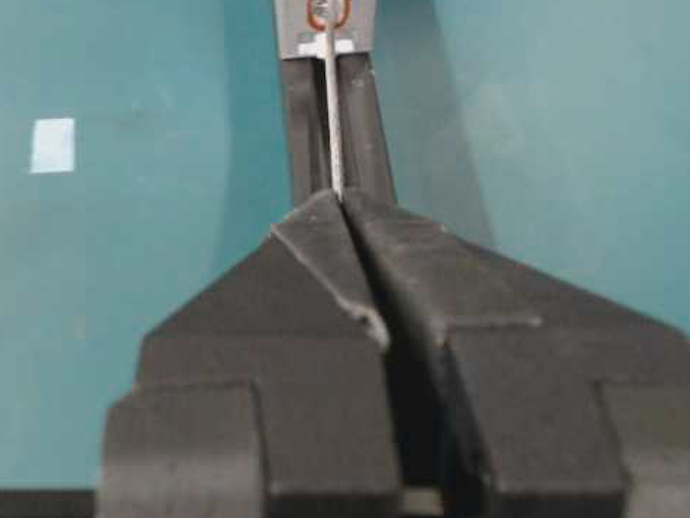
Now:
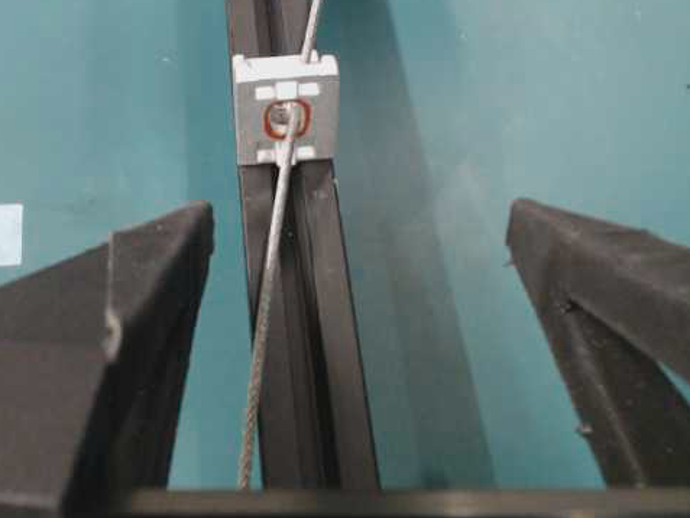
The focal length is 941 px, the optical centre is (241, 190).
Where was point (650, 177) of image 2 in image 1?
[668, 85]
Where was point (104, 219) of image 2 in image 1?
[153, 130]
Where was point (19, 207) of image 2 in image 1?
[69, 121]
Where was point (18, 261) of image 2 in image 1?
[71, 167]
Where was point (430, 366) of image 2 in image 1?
hidden
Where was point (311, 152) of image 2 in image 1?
[350, 46]
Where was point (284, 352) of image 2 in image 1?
hidden
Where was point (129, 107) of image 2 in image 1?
[170, 31]
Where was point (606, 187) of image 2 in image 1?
[627, 95]
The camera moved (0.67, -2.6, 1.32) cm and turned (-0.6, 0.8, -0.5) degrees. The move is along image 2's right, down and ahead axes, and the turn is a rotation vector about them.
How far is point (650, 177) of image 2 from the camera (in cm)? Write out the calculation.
In image 1: (668, 85)
Lens distortion: small
Without the rotation = (668, 85) rotated by (0.6, -0.8, 0.5) degrees = (654, 79)
Parallax in y = 79 - 177 = -98 px
Pixels from centre = 79 - 190 = -111 px
Depth = (focal length × move down - pixels from centre × move ahead) / parallax = (941 × (-2.6) - (-111) × 1.32) / (-98) = (-2446.6 - (-146.52)) / (-98) = -2300.08 / (-98) = 23.5 cm
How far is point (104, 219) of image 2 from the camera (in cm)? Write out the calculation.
In image 1: (153, 130)
Lens distortion: small
Without the rotation = (153, 130) rotated by (0.6, -0.8, 0.5) degrees = (140, 119)
Parallax in y = 119 - 219 = -100 px
Pixels from centre = 119 - 190 = -71 px
Depth = (focal length × move down - pixels from centre × move ahead) / parallax = (941 × (-2.6) - (-71) × 1.32) / (-100) = (-2446.6 - (-93.72)) / (-100) = -2352.88 / (-100) = 23.5 cm
